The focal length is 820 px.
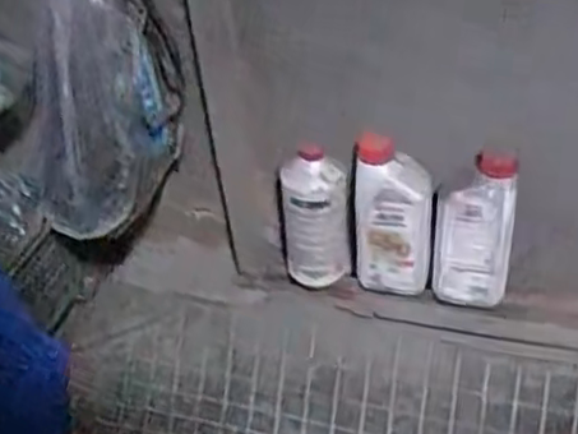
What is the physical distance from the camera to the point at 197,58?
1.03m

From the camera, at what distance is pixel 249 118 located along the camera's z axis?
3.575 feet

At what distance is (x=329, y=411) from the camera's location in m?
1.05

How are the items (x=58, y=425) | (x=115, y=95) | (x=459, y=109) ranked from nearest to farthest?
(x=58, y=425) → (x=115, y=95) → (x=459, y=109)

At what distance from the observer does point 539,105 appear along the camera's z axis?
1.13m

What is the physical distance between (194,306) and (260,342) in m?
0.13

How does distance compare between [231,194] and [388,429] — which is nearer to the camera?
[388,429]

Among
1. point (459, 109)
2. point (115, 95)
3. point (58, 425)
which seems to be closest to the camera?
point (58, 425)

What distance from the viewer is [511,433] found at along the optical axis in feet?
3.32

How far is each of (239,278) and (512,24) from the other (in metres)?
0.56

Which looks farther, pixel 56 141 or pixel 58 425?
pixel 56 141

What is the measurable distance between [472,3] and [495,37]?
2.56 inches

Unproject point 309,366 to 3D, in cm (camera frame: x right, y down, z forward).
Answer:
(2.8, 20.3, 110.5)

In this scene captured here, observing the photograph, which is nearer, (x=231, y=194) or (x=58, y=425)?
(x=58, y=425)

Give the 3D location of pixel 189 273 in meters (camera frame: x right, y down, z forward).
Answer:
(-0.163, 0.093, 1.346)

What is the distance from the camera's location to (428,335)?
116.2 centimetres

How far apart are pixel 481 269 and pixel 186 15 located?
0.49 metres

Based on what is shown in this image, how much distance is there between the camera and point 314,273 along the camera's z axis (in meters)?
1.12

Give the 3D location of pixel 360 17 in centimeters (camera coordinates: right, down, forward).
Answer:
(10.2, -28.5, 116.2)

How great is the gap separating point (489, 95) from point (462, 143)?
0.14 m

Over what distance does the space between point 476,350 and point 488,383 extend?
68mm

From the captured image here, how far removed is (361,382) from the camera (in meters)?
1.11

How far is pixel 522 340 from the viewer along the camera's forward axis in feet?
3.64
